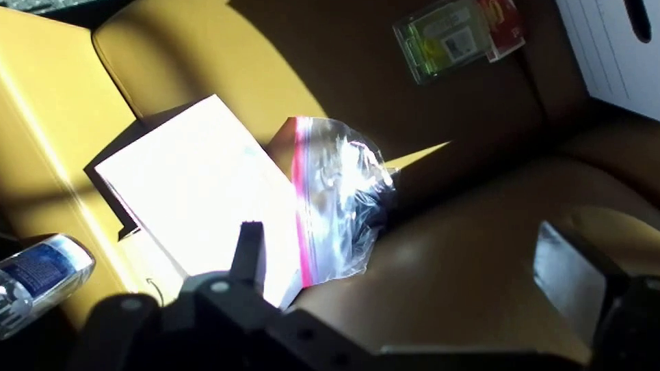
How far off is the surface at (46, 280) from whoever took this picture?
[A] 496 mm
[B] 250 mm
[A] 496 mm
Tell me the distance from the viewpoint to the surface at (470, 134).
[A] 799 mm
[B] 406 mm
[A] 799 mm
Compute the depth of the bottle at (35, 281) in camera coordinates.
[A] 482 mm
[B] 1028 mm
[A] 482 mm
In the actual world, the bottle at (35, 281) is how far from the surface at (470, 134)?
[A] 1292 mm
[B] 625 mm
[B] 625 mm
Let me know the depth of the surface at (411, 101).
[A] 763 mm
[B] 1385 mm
[A] 763 mm
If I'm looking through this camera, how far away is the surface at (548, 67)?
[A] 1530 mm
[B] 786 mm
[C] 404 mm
[B] 786 mm
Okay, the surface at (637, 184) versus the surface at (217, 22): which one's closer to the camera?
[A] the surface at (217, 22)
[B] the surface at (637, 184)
[B] the surface at (637, 184)
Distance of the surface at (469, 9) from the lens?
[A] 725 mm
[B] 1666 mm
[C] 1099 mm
[A] 725 mm
